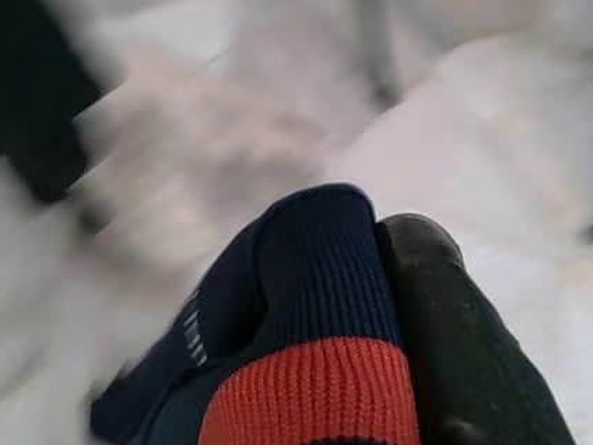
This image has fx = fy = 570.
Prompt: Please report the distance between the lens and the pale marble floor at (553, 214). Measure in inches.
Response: 32.4 in.

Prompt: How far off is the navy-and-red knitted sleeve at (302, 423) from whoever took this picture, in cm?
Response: 5.8 cm.

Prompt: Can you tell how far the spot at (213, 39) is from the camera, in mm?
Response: 834 mm.

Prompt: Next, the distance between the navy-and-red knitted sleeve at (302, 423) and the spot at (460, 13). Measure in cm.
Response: 95.7 cm.

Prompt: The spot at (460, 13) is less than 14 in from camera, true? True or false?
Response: False.

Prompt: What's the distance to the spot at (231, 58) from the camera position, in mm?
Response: 828 mm.

